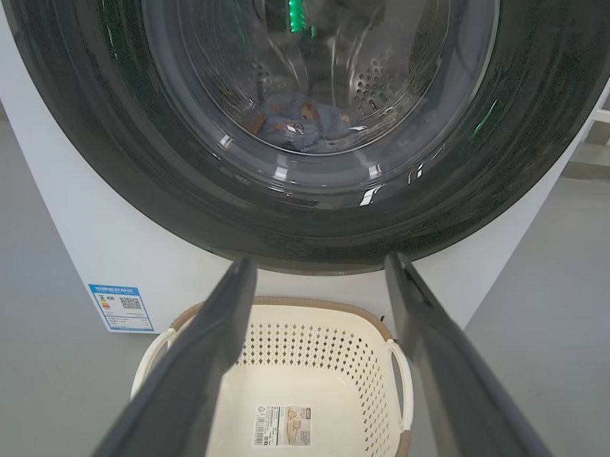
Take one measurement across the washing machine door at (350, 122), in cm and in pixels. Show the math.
Actual size ≈ 46.9 cm
Edges: (57, 122), (583, 122)
Size in the image = 583 - 57 = 526 px
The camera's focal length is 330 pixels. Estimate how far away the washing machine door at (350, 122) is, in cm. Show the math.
Depth = focal length · actual size / size in the image = 330 · 46.9 / 526 = 29.4 cm
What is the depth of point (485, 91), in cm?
30.2
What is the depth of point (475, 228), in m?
0.37
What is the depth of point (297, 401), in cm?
49.2
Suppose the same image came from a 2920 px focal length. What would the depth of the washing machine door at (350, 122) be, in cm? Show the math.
Depth = focal length · actual size / size in the image = 2920 · 46.9 / 526 = 260.4 cm
